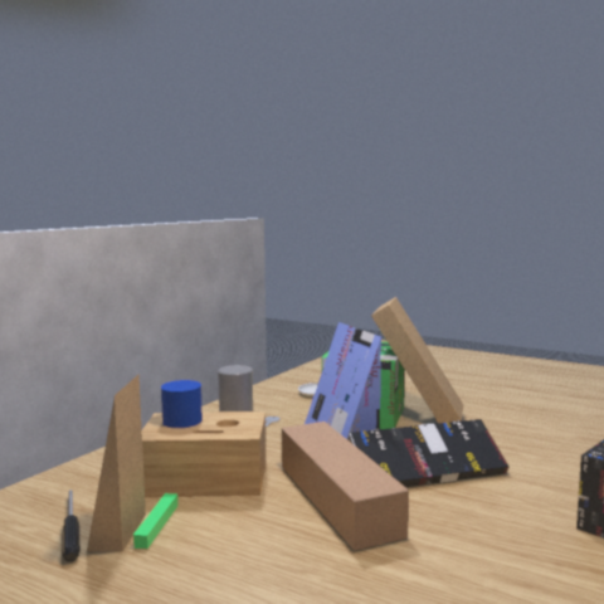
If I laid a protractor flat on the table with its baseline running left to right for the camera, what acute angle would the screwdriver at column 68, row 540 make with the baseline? 72 deg.
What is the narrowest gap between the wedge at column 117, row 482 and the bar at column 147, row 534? 0.8 cm.
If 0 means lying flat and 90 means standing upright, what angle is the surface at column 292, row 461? 90 deg.
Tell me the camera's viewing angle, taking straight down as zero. 81 deg.
